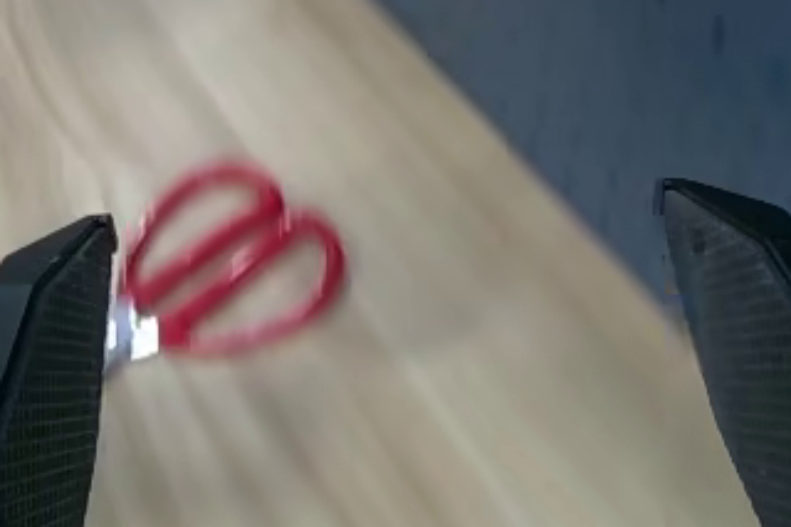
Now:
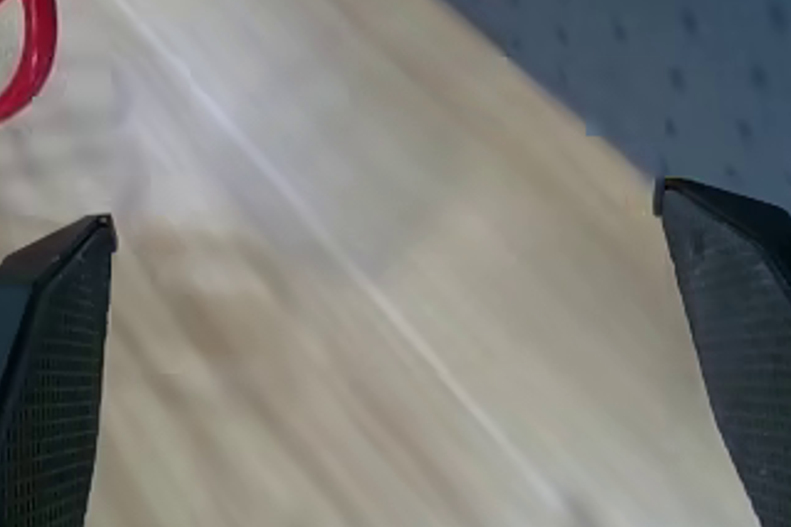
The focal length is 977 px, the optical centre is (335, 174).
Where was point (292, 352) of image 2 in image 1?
[338, 421]
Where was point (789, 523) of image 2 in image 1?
on the gripper
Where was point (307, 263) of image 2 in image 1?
[360, 345]
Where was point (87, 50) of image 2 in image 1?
[181, 130]
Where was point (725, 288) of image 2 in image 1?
on the gripper
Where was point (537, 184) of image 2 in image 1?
[570, 308]
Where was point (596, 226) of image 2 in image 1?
[619, 352]
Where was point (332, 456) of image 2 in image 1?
[365, 518]
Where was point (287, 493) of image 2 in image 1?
out of view
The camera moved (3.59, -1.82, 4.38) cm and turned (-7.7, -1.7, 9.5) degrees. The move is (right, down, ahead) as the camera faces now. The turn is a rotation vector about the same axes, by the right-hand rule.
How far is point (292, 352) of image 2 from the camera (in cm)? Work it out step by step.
Same point in image 1: (338, 421)
Lens distortion: small
With the camera's turn undone = (338, 421) rotated by (7.7, 1.7, -9.5) degrees = (396, 280)
Parallax in x = 396 - 292 = 104 px
Pixels from centre = 396 - 335 = 61 px
Depth = (focal length × move right - pixels from centre × move ahead) / parallax = (977 × 3.59 - 61 × 4.38) / 104 = (3507.43 - 267.18) / 104 = 3240.25 / 104 = 31.2 cm
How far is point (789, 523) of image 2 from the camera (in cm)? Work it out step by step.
Same point in image 1: it moves with the camera, so can't triangulate
Estimated depth ≈ 9.6 cm
